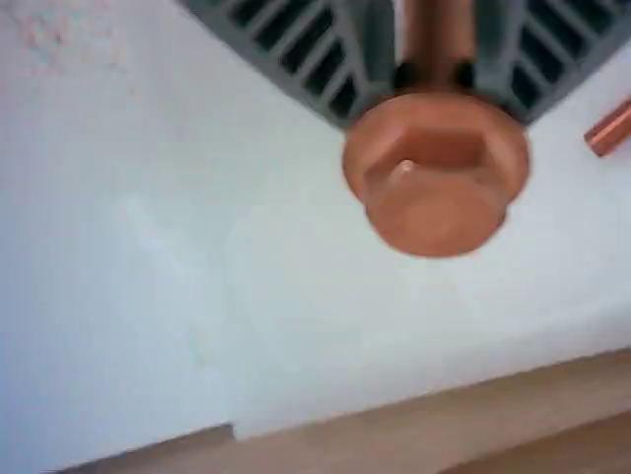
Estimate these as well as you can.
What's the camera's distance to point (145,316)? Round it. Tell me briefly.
From the lens, point (145,316) is about 25 centimeters away.

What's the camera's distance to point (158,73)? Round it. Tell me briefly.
From the lens, point (158,73) is about 25 centimeters away.

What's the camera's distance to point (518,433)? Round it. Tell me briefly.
From the lens, point (518,433) is about 28 centimeters away.

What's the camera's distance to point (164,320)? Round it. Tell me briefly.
From the lens, point (164,320) is about 26 centimeters away.

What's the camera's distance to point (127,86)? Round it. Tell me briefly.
From the lens, point (127,86) is about 25 centimeters away.

